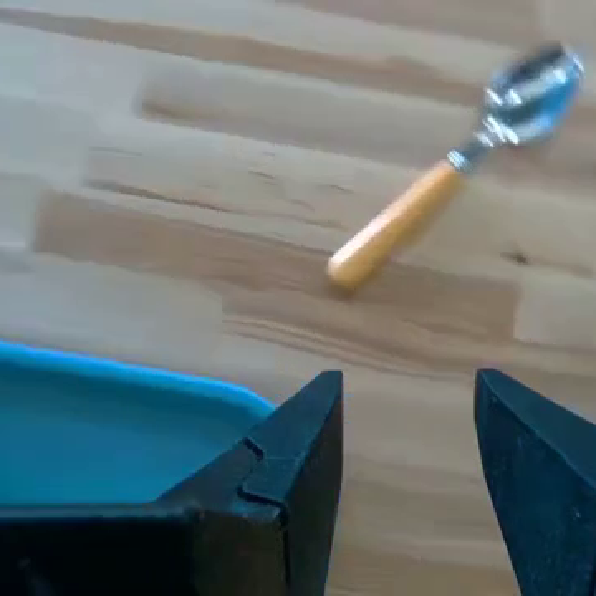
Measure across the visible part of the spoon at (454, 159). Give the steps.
True span ≈ 19.2 cm
Opposite edges: (326, 263), (579, 60)
Span in the image = sqrt((579 - 326)^2 + (263 - 60)^2) = 324 px
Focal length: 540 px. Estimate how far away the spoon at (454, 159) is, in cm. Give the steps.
Distance = focal length * true span / span in the image = 540 * 19.2 / 324 = 32.0 cm
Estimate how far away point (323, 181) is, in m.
0.326
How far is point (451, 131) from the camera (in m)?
0.332
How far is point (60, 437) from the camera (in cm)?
30.5
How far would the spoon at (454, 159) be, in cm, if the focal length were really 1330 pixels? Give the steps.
Distance = focal length * true span / span in the image = 1330 * 19.2 / 324 = 78.8 cm
